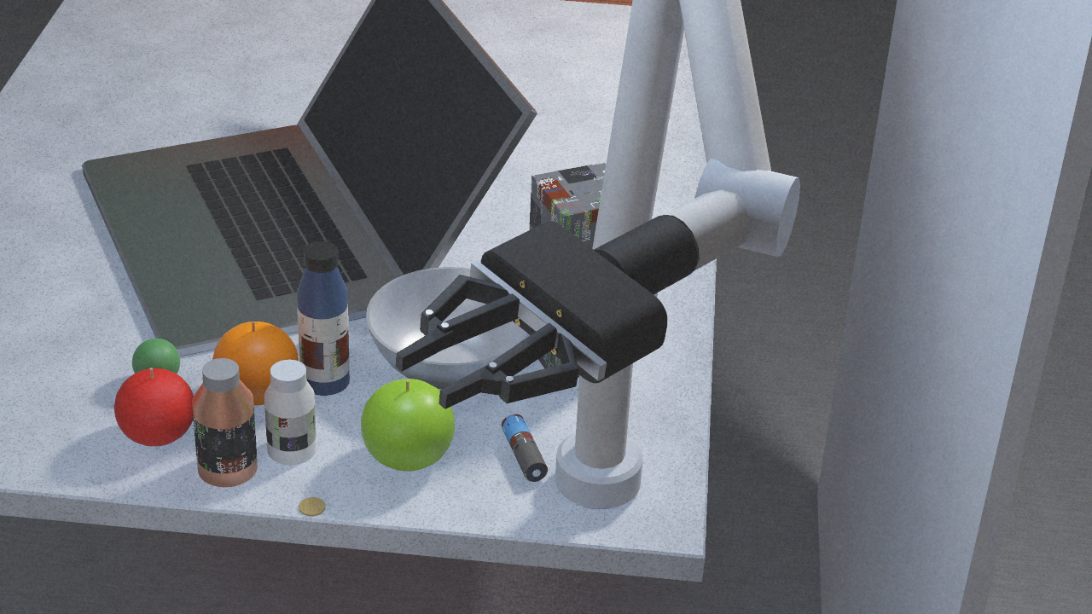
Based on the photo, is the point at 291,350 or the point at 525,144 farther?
the point at 525,144

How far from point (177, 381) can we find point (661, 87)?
1.645ft

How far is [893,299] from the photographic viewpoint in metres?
2.15

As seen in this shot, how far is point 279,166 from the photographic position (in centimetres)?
200.9

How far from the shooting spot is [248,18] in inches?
91.17

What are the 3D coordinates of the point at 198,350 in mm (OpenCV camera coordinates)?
(-321, 40, 1753)

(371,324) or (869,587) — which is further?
(869,587)

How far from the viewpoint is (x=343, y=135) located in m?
2.00

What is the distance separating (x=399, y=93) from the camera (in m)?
1.94

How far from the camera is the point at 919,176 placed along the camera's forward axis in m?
2.02

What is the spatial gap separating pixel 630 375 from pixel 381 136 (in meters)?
0.51

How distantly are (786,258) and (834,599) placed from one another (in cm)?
99.4

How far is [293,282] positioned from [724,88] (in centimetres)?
65.1

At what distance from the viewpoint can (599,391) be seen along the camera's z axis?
1.54 metres

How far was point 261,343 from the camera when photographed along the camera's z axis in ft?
5.44

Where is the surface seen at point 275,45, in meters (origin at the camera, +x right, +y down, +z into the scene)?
(-0.322, -0.312, 2.260)

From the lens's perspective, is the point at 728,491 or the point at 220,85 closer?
the point at 220,85
